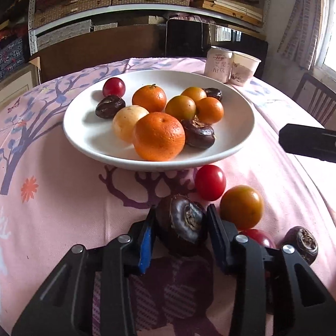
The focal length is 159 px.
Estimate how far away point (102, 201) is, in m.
0.126
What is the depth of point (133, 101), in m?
0.182
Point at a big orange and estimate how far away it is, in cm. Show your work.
Location: (158, 136)
Endpoints: (132, 136), (185, 136)
Size in the image = 185 - 132 = 53 px
Actual size ≈ 4.4 cm
Distance from the camera = focal length * actual size / size in the image = 159 * 4.4 / 53 = 13.2 cm
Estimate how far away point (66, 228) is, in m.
0.104
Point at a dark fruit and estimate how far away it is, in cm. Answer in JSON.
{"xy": [181, 222], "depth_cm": 9.8}
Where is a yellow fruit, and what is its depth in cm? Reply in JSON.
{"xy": [242, 207], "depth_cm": 10.6}
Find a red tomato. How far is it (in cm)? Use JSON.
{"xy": [209, 182], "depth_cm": 12.6}
